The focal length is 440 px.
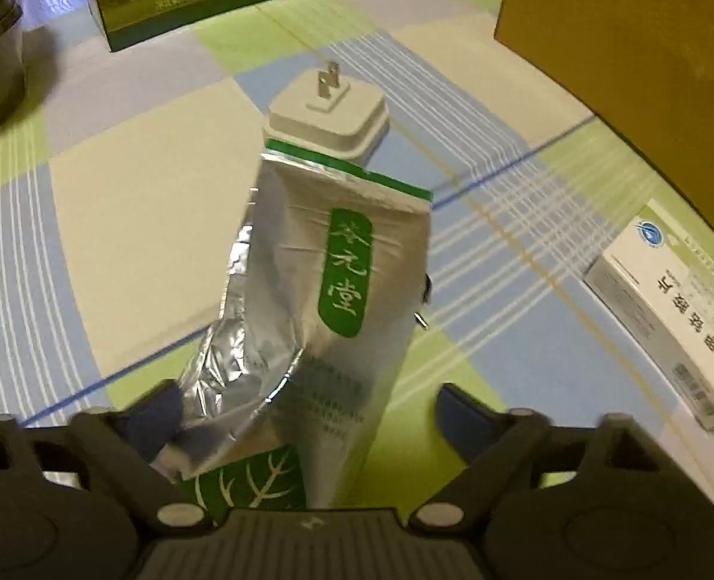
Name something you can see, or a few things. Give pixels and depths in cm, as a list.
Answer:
- foil pouch [320,308]: 14.2 cm

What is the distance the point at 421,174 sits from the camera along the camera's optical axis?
249 millimetres

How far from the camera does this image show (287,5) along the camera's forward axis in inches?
13.87

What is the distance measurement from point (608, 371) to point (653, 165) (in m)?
0.200

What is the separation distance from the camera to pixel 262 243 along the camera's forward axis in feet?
0.498

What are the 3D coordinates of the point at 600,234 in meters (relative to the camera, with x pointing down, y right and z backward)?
(-0.033, 0.150, -0.241)

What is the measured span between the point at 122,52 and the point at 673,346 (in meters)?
0.442

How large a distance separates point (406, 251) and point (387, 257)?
0.013 metres

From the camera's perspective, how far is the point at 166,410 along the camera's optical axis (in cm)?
11.9

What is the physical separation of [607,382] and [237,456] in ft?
0.572

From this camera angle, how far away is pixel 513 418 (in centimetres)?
10.3

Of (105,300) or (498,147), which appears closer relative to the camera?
(105,300)

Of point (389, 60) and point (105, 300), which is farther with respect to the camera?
point (389, 60)

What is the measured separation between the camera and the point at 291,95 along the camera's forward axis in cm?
23.2

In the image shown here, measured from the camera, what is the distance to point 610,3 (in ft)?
0.769

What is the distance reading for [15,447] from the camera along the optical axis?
6.6cm

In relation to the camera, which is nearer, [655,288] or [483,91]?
[655,288]

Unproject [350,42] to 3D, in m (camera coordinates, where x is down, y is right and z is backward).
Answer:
(-0.200, -0.001, -0.320)
